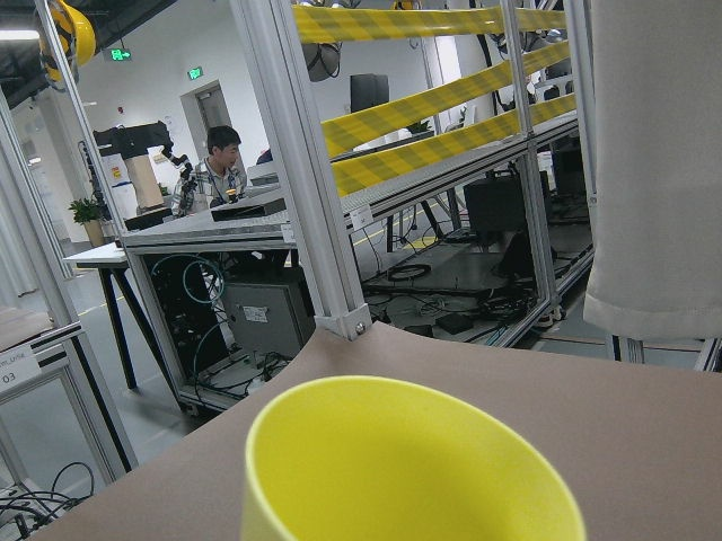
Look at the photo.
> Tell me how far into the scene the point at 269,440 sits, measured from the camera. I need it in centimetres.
13.8 cm
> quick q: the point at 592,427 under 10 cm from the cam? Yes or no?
no
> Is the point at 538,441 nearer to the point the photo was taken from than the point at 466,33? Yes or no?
yes
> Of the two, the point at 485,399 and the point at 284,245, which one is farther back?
the point at 284,245
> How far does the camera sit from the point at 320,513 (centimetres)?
15.7 cm
